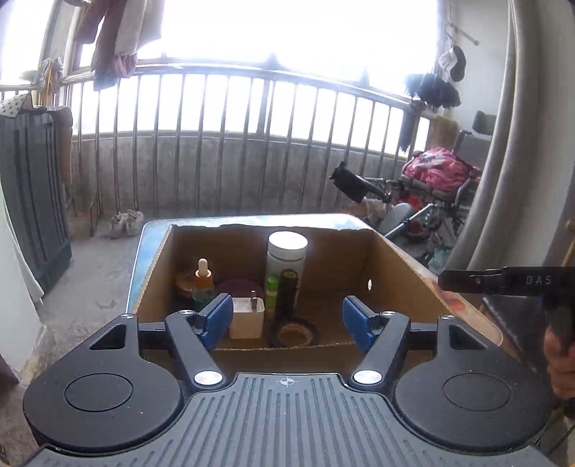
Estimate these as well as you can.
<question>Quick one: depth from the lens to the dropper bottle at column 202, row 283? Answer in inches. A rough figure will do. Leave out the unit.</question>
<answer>12</answer>
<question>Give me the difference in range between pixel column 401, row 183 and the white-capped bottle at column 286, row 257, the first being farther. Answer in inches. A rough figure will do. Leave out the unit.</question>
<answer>47</answer>
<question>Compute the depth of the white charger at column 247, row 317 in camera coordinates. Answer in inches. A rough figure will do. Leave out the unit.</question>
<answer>12</answer>
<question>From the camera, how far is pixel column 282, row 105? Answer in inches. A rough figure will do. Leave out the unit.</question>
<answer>64</answer>
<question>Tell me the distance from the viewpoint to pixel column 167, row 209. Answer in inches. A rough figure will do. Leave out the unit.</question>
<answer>74</answer>
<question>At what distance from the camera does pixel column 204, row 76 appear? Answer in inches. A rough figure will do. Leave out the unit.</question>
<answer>59</answer>
